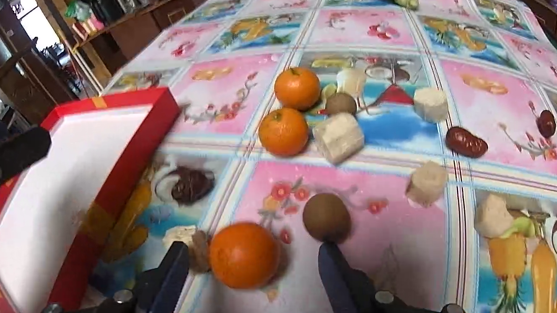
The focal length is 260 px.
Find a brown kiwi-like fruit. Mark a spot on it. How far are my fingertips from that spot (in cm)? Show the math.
Where the fingertips would meet: at (254, 253), depth ≈ 12.9 cm
Brown kiwi-like fruit: at (326, 216), depth ≈ 11.5 cm
Ahead = object depth − fingertip depth = 11.5 − 12.9 = -1.4 cm
Right of the fingertips ≈ 3.3 cm
Down from the fingertips ≈ -2.0 cm
Distance = √(ahead² + right² + down²) = √((-1.4)² + 3.3² + (-2.0)²) = 4.1 cm
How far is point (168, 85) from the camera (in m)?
0.290
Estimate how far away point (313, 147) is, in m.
0.166
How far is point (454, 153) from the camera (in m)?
0.129
